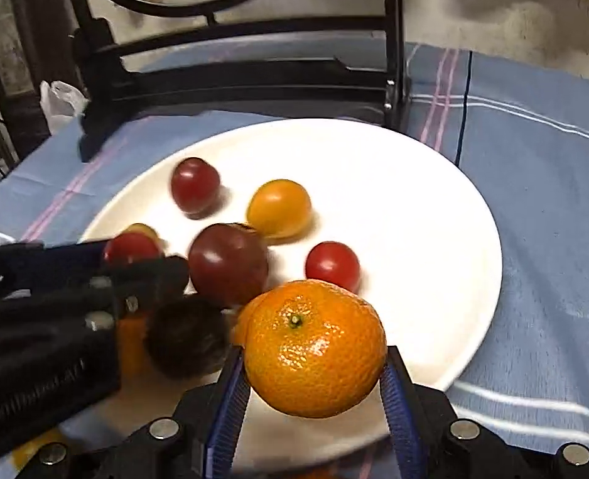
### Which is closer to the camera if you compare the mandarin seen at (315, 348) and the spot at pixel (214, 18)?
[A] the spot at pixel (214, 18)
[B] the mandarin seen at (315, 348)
B

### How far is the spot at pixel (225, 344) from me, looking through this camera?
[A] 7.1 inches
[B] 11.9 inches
A

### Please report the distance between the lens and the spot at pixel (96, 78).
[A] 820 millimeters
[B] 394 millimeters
B

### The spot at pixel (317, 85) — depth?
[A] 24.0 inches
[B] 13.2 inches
B

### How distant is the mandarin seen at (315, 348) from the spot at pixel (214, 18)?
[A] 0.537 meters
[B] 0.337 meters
B

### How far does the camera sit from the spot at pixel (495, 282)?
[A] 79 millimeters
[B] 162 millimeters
B

